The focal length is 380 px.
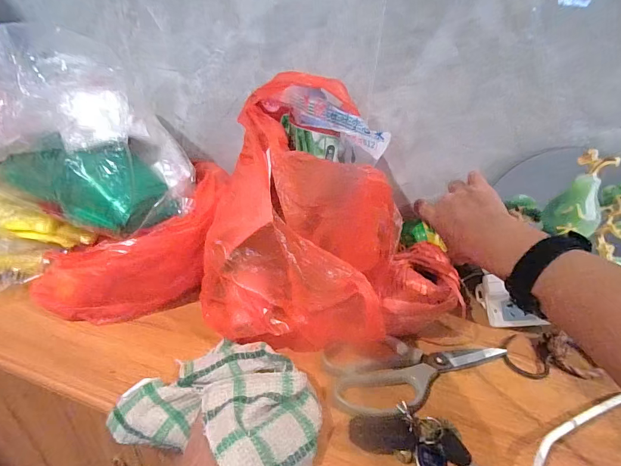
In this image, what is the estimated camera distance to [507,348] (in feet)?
1.405

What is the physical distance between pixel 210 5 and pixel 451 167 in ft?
1.208

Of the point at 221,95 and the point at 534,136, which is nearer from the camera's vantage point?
the point at 534,136

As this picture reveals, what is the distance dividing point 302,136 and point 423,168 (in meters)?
0.180

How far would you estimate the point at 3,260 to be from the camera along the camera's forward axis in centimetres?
43.2

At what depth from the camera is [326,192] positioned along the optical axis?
0.322m

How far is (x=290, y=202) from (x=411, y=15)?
0.833 feet

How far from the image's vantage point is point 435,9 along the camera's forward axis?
403 mm

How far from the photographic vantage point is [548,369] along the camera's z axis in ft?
1.340

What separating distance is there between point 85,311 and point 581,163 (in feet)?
1.875

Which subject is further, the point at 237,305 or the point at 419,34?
the point at 419,34

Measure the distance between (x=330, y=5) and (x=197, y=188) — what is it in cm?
26.4

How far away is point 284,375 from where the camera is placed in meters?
0.333

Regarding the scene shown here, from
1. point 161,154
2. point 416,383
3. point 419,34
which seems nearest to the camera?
point 416,383

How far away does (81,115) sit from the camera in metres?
0.410

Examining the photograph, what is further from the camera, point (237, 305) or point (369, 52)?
point (369, 52)

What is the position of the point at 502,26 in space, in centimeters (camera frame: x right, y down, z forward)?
(19.9, -21.4, 38.9)

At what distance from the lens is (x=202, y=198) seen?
17.42 inches

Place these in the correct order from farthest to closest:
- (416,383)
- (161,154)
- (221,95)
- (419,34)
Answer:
(221,95) > (161,154) > (419,34) > (416,383)

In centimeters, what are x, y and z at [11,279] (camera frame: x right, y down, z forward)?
(-34.8, 5.4, 43.7)

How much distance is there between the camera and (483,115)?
1.449 feet

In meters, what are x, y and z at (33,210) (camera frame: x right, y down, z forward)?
(-0.315, -0.026, 0.428)

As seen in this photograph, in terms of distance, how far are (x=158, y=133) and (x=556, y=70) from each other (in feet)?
1.518
